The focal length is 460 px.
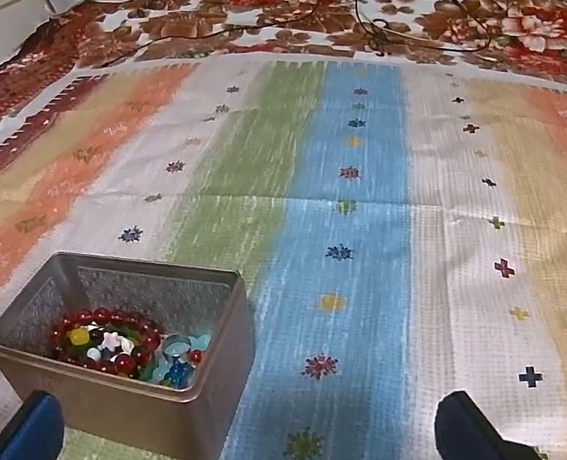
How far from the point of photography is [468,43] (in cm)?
82.4

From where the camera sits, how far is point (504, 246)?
37.1cm

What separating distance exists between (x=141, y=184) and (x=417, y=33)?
677mm

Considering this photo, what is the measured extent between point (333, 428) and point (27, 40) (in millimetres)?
1271

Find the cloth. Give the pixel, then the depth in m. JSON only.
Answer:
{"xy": [514, 310], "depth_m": 0.311}

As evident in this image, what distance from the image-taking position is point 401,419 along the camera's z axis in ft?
0.814

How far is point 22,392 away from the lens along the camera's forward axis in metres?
0.244

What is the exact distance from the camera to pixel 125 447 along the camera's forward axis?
0.245 metres

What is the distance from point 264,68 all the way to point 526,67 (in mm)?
486

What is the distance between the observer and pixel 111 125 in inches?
24.07

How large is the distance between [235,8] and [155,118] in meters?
0.546

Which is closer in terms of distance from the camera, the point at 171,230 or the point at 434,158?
the point at 171,230

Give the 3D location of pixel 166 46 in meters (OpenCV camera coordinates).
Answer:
(-0.237, -0.387, 0.893)

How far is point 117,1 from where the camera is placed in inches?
47.51

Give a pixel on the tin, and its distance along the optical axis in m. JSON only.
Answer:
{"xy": [131, 354], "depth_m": 0.290}

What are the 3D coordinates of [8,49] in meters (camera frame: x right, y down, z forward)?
(-0.739, -0.517, 1.037)

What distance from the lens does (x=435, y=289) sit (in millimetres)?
336

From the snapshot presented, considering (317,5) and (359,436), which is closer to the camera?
(359,436)

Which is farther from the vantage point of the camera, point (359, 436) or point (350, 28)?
point (350, 28)
